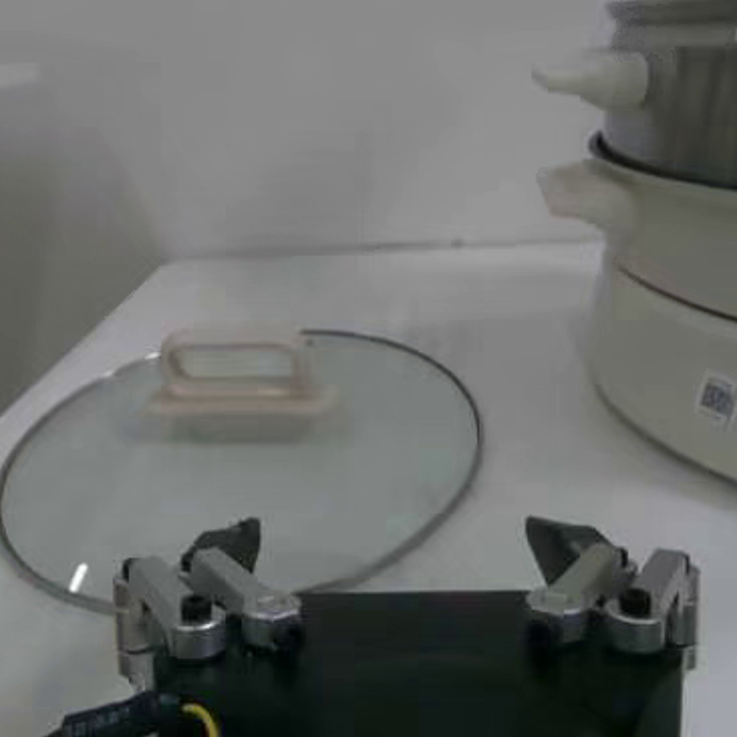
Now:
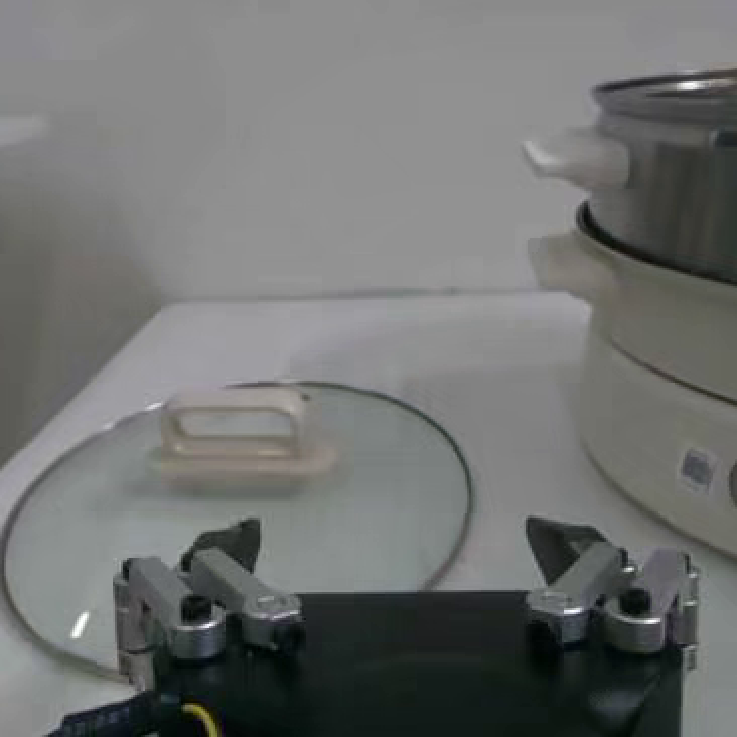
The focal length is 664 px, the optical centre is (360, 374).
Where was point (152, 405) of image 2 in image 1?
[152, 355]
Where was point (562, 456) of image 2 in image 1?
[574, 397]
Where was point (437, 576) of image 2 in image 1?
[446, 511]
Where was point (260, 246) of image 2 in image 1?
[262, 198]
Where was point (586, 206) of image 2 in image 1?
[600, 134]
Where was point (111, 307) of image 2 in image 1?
[111, 263]
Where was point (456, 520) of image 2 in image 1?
[464, 459]
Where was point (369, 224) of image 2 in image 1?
[373, 173]
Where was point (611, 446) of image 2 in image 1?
[625, 381]
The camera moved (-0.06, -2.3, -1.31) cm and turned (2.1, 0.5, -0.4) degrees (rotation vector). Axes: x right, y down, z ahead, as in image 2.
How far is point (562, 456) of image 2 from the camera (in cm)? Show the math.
Same point in image 1: (574, 397)
Lens distortion: small
Without the rotation = (574, 397) rotated by (-2.1, -0.5, 0.4) degrees = (568, 423)
Shift in y = 423 - 456 = -33 px
Pixels from centre = 423 - 374 = 49 px
Depth = (focal length * move down - pixels from centre * move ahead) / shift = (664 * (-2.3) - 49 * (-1.31)) / (-33) = (-1527.2 - (-64.19)) / (-33) = -1463.01 / (-33) = 44.3 cm
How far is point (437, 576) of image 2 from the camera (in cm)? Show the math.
Same point in image 1: (446, 511)
Lens distortion: small
Without the rotation = (446, 511) rotated by (-2.1, -0.5, 0.4) degrees = (440, 537)
Shift in y = 537 - 576 = -39 px
Pixels from centre = 537 - 374 = 163 px
Depth = (focal length * move down - pixels from centre * move ahead) / shift = (664 * (-2.3) - 163 * (-1.31)) / (-39) = (-1527.2 - (-213.53)) / (-39) = -1313.67 / (-39) = 33.7 cm
